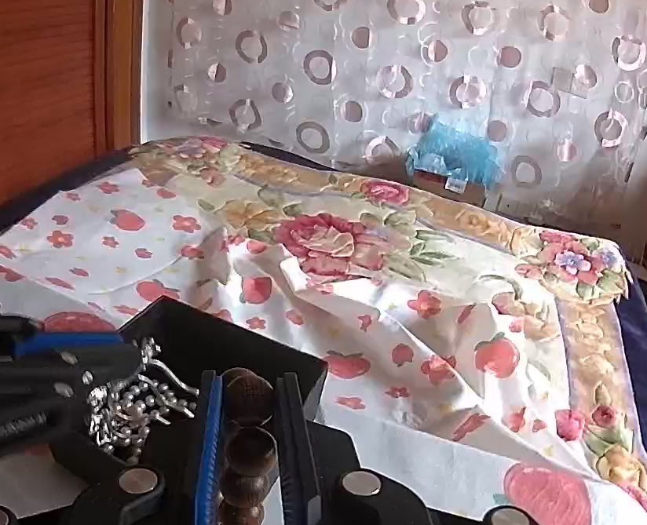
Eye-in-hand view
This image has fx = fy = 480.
How much farther the point at 206,71 is than the box seen at 252,349 from the camera: one hundred seventy-three centimetres.
Checking the point at 617,76 against the point at 104,109, the one with less depth is the point at 104,109.
The nearer to the camera, of the point at 104,159 and the point at 622,340, is the point at 622,340.
In camera coordinates, the point at 212,23 has a depth of one hundred ninety-one centimetres.
The distance between the camera and the point at 151,5 comes out to one hundred ninety-two centimetres.
